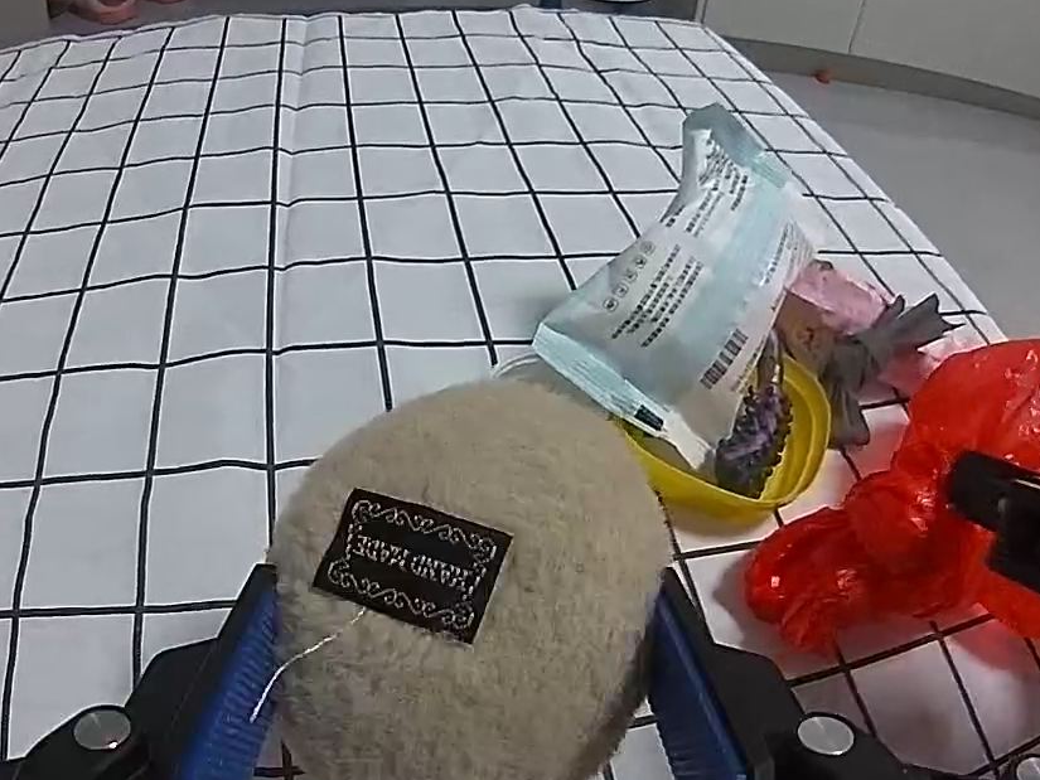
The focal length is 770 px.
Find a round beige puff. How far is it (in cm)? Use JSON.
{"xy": [446, 741], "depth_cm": 9.6}
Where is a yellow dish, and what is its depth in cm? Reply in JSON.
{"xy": [796, 468], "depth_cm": 23.2}
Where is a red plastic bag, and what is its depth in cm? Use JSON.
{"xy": [1034, 405], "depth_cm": 18.5}
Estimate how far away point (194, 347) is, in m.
0.259
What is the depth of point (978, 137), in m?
1.546
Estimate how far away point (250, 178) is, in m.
0.333
